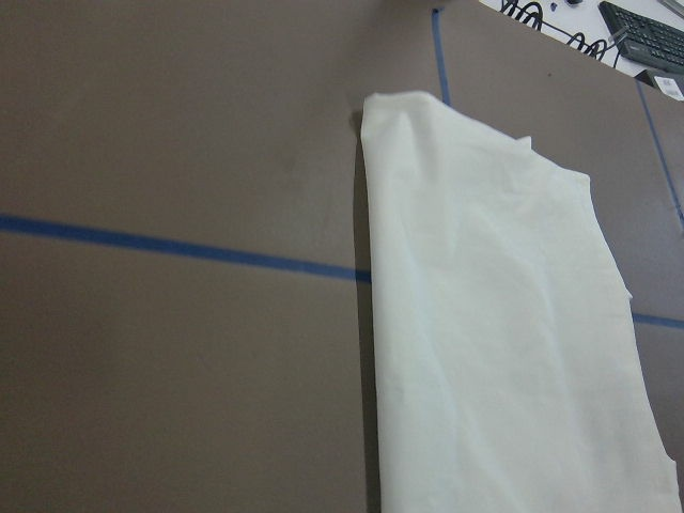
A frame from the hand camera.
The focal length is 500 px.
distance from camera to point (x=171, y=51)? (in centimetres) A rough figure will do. 37 centimetres
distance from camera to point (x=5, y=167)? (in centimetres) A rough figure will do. 29 centimetres
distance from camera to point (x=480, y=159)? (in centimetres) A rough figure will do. 50 centimetres
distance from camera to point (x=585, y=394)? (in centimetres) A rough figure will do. 44 centimetres
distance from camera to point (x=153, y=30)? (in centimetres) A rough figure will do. 37 centimetres
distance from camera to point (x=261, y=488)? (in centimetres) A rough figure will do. 29 centimetres
